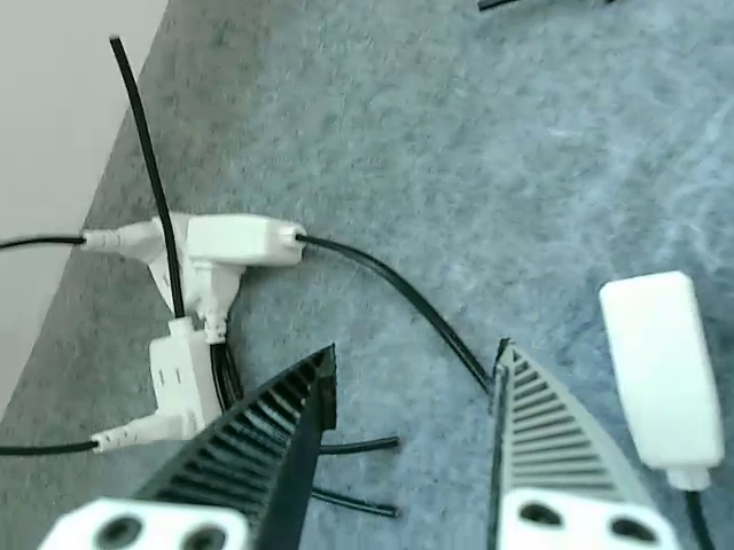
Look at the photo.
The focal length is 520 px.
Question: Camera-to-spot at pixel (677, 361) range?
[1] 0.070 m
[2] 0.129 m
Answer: 2

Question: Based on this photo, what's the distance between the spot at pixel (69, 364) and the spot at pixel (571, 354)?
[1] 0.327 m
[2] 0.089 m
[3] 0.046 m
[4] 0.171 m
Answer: 1

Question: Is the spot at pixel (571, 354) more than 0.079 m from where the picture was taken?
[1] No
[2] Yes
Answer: 2

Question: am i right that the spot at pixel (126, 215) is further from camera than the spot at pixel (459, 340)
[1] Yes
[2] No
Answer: 1

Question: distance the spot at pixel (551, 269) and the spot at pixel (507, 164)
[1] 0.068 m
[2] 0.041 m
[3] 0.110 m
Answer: 2

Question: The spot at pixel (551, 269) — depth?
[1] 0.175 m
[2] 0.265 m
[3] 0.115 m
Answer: 1

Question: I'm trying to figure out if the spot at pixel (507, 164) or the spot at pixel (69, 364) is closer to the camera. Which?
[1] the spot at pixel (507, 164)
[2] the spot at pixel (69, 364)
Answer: 1

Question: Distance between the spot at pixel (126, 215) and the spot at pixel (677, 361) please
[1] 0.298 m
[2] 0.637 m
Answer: 1

